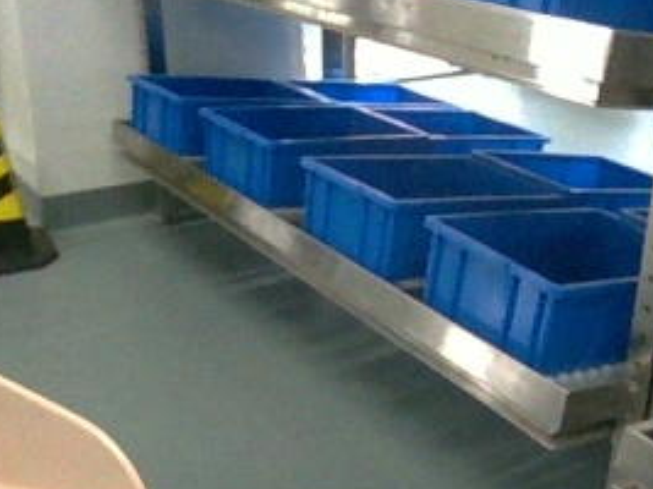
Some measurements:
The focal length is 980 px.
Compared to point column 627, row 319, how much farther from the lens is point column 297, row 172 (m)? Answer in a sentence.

The range offset of point column 297, row 172 beyond point column 627, row 319 is 0.73 metres.

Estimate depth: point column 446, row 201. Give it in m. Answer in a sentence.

The scene depth at point column 446, row 201 is 1.95 metres.

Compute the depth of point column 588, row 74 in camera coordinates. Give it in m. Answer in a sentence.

From the lens, point column 588, row 74 is about 1.33 metres away.

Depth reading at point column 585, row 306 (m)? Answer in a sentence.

The range from the camera to point column 585, row 306 is 1.58 metres.

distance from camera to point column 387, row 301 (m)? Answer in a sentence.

From the lens, point column 387, row 301 is about 1.94 metres away.

